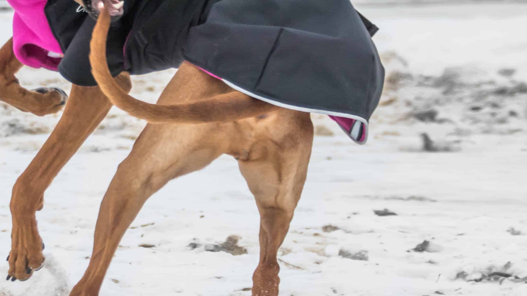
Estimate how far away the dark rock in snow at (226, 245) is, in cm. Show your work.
Edge pixels: (204, 248), (246, 249)
Real size ≈ 21.6 cm
Size in pixels = √((246 − 204)² + (249 − 248)²) = 42 px
Focal length ≈ 950 px
Distance from the camera = focal length × real size ÷ size in pixels = 950 × 21.6 ÷ 42 = 488.6 cm
